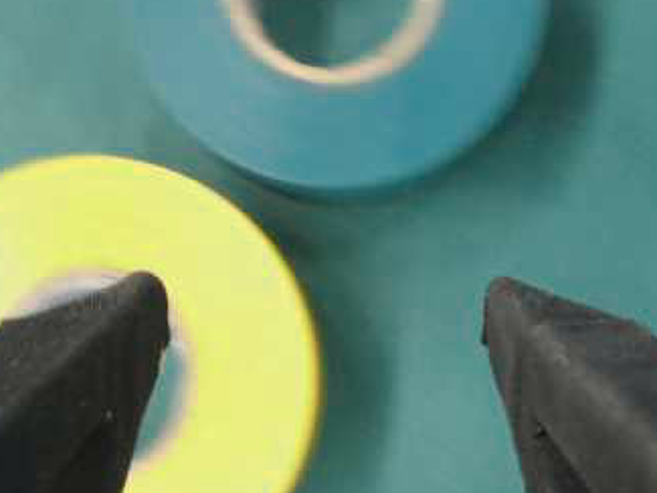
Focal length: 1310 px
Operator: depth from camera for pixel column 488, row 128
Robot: 23.6 cm or so.
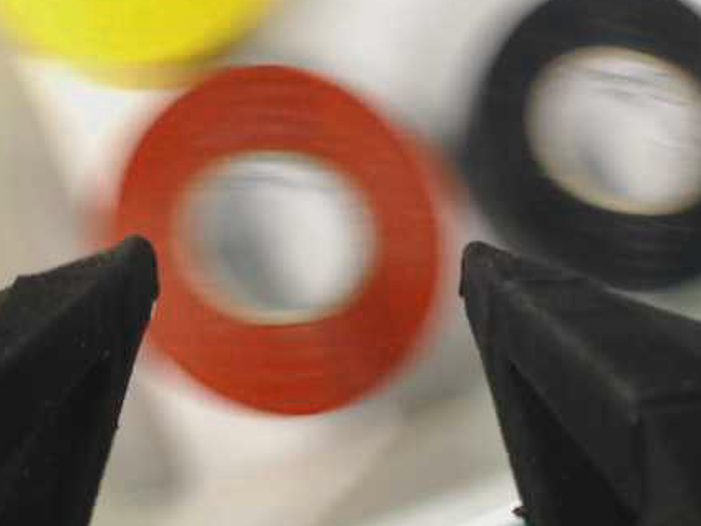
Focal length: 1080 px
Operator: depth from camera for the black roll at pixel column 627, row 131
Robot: 25.0 cm or so.
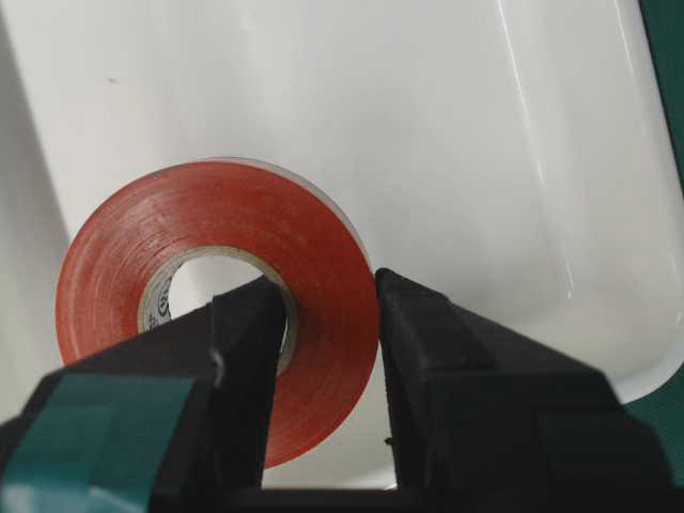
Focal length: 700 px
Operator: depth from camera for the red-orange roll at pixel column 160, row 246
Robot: 13.6 cm or so.
